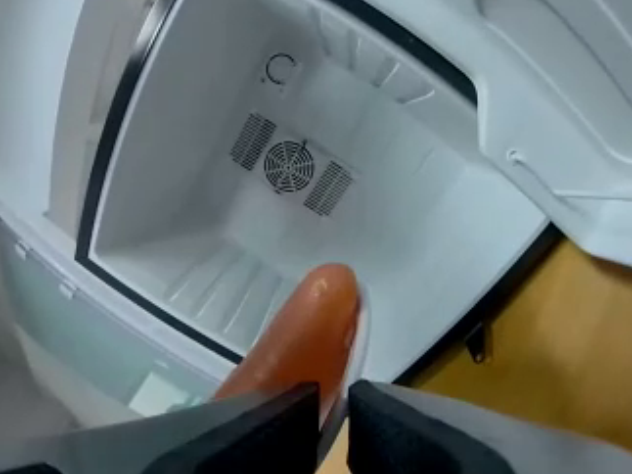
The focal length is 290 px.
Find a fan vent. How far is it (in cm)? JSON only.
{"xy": [290, 163], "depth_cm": 46.0}
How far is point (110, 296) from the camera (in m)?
1.131
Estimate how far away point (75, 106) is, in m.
1.009
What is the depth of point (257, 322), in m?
0.396
